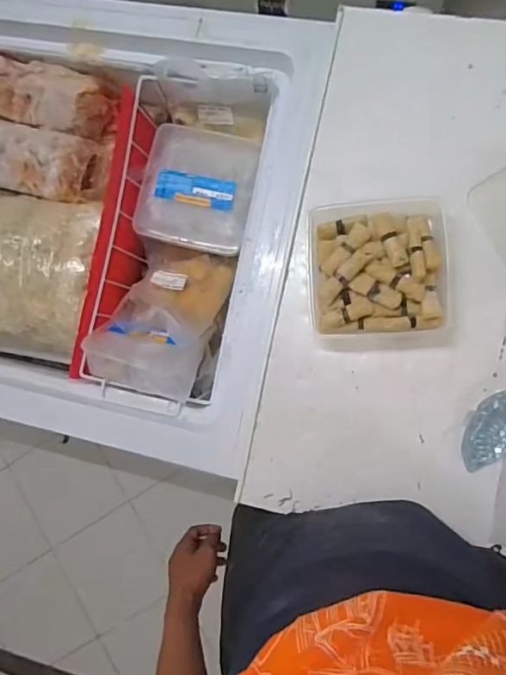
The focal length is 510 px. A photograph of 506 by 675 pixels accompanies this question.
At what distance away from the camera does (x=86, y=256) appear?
35.09 inches

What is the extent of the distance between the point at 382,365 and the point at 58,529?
1.528 m

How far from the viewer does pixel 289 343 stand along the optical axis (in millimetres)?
663

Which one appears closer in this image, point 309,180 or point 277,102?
point 309,180

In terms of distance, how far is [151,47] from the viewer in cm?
82.7

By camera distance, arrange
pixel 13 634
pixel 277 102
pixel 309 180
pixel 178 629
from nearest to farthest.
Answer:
pixel 178 629 → pixel 309 180 → pixel 277 102 → pixel 13 634

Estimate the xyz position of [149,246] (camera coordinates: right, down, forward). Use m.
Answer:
(-0.192, -0.169, 0.968)

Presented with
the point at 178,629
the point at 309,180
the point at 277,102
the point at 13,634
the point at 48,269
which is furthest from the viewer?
the point at 13,634

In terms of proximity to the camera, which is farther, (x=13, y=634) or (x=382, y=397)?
(x=13, y=634)

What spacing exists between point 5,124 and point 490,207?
815 mm

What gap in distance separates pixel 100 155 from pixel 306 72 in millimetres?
405

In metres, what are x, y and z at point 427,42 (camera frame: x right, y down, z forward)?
(0.223, -0.375, 0.655)

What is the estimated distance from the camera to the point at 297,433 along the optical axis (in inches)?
26.04

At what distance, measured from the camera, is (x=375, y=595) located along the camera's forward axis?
36.2cm

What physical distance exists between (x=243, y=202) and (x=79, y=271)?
304 mm

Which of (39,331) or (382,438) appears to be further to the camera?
(39,331)

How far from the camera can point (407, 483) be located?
24.80 inches

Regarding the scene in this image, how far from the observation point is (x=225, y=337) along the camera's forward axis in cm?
79.8

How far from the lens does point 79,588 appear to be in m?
1.760

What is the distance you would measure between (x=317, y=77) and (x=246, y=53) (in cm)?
12.7

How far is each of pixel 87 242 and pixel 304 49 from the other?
18.16 inches

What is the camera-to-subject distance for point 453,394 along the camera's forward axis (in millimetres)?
626

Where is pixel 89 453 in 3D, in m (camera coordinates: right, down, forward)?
(-0.511, 0.363, 1.613)
